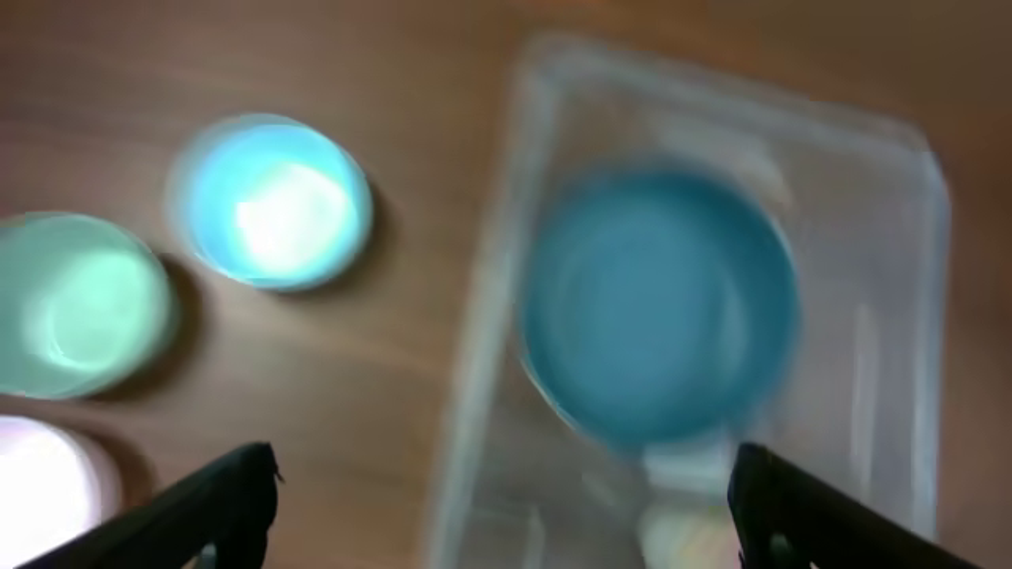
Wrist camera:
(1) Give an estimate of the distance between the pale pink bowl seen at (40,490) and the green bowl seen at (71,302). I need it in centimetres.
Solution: 13.0cm
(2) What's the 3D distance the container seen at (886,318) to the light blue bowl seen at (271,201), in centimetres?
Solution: 53.7cm
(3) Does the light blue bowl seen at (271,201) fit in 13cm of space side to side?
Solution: No
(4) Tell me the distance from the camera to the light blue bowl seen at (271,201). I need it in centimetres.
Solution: 40.3cm
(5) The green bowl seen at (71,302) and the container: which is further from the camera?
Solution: The container
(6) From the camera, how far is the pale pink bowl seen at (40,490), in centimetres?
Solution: 34.7cm
